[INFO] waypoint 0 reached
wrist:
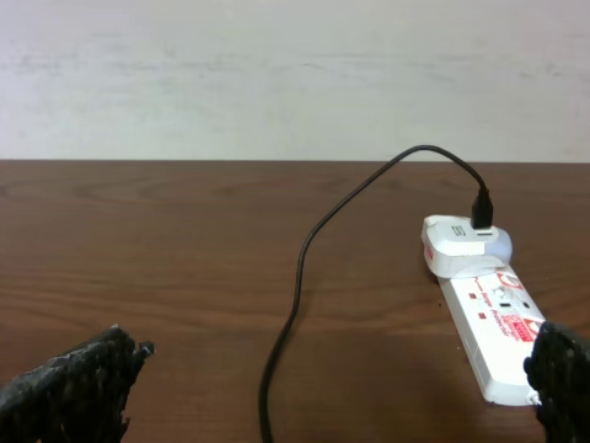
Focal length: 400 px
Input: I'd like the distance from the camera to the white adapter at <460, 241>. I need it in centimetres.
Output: 32.8
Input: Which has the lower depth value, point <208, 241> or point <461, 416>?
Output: point <461, 416>
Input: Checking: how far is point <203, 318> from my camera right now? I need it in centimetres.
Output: 34.5
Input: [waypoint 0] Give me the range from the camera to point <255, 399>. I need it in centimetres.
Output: 27.6
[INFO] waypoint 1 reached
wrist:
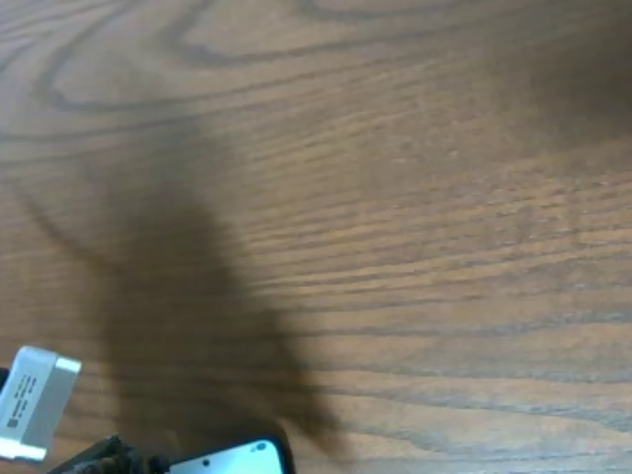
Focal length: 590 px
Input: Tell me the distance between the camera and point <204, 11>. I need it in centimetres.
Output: 37.1
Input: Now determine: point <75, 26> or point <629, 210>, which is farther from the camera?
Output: point <75, 26>
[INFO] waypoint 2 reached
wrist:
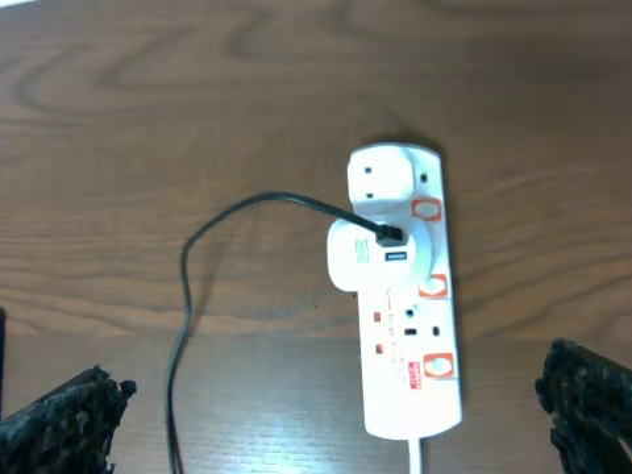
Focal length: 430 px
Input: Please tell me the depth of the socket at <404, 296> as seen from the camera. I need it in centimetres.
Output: 30.4
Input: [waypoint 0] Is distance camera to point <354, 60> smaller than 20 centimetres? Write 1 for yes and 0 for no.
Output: 0
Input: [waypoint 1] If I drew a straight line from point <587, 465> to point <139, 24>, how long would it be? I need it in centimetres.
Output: 36.4
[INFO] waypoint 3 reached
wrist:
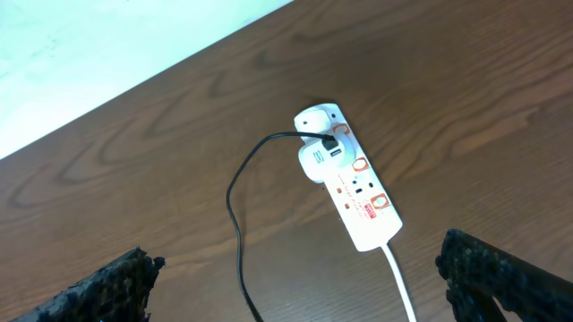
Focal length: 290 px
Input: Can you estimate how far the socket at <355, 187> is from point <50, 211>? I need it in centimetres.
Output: 54.2
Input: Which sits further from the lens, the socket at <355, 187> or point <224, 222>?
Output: point <224, 222>
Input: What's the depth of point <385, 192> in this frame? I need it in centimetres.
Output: 37.9
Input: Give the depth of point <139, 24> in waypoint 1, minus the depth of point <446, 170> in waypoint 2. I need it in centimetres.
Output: 6.0
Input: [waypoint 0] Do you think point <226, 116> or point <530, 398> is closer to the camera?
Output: point <530, 398>
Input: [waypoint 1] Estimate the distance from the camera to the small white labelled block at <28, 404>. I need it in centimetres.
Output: 24.9
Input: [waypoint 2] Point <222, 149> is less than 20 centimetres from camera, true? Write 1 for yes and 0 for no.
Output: 0
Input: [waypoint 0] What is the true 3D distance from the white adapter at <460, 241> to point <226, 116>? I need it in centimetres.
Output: 40.1
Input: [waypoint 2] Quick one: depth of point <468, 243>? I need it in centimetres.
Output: 32.7
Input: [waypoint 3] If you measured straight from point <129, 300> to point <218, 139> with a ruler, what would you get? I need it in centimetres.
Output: 40.4
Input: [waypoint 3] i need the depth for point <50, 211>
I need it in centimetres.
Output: 52.4
